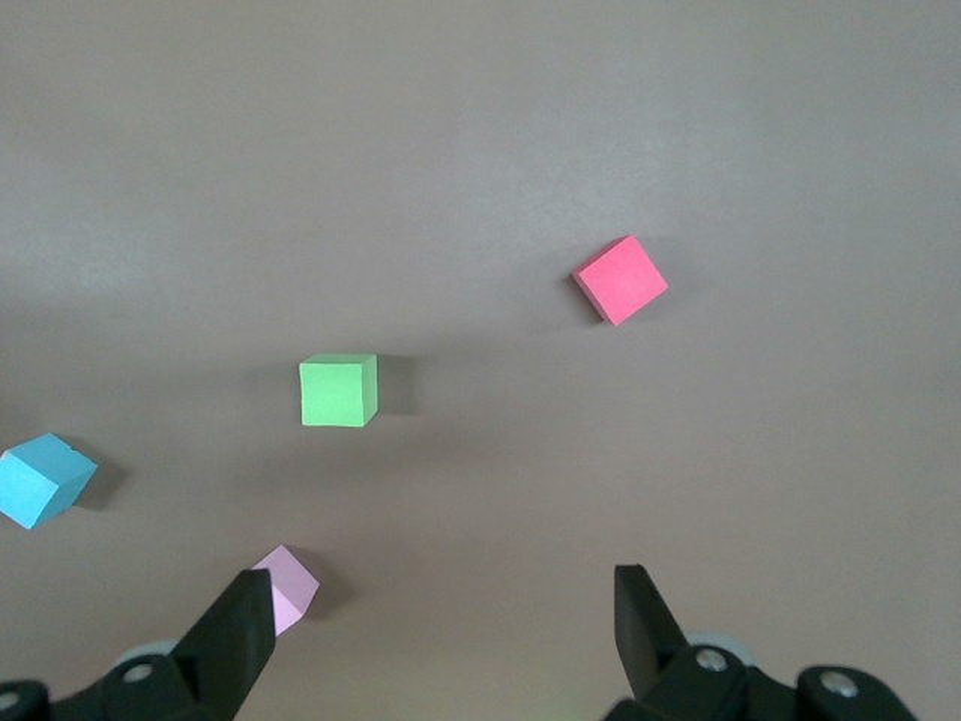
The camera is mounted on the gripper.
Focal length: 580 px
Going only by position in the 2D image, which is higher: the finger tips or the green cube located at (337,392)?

In the 2D image, the green cube located at (337,392) appears higher than the finger tips.

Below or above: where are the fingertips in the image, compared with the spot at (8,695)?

The fingertips appear above the spot at (8,695) in the image.

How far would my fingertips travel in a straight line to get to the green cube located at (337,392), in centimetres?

Estimated at 39.9 centimetres.

